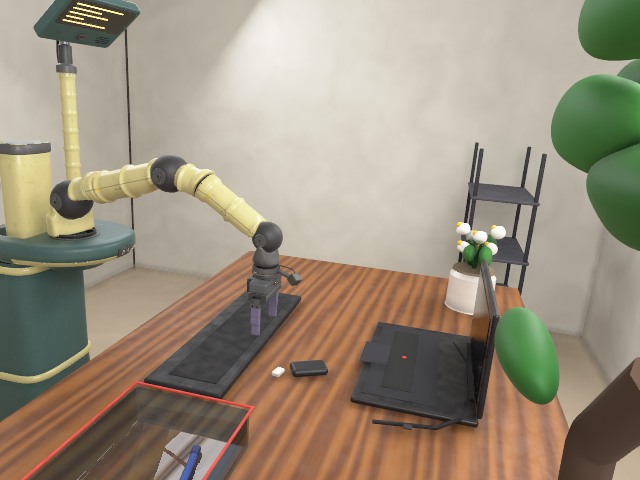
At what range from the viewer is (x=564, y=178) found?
3.321m

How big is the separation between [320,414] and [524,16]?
296.2 centimetres

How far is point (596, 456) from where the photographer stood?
1.117 feet

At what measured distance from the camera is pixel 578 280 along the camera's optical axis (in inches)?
136.08

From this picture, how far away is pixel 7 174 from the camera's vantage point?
142.0cm

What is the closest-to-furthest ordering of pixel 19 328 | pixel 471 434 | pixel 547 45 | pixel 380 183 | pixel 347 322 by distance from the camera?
pixel 471 434
pixel 19 328
pixel 347 322
pixel 547 45
pixel 380 183

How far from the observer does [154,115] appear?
12.988 feet

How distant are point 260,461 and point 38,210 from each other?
3.297 ft

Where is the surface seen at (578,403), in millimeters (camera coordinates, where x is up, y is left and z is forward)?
(-889, -1405, 2704)

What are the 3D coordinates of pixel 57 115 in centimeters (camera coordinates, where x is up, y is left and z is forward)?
(82.7, 174.3, 330.3)

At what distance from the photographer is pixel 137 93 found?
12.957 ft

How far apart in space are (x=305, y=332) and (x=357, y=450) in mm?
590

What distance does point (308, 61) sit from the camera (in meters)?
3.555

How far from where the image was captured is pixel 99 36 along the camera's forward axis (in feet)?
5.038

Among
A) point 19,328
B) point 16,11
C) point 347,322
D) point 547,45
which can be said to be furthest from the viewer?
point 547,45

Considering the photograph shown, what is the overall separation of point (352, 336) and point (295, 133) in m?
2.350

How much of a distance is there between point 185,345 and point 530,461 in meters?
0.963

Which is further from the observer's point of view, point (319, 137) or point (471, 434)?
point (319, 137)

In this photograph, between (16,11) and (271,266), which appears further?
(16,11)

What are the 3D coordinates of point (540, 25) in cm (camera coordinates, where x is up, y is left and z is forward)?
(135.5, -139.3, 314.1)

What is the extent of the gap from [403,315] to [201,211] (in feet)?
8.537

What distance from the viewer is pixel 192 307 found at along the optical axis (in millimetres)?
1801

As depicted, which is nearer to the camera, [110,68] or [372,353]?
[372,353]
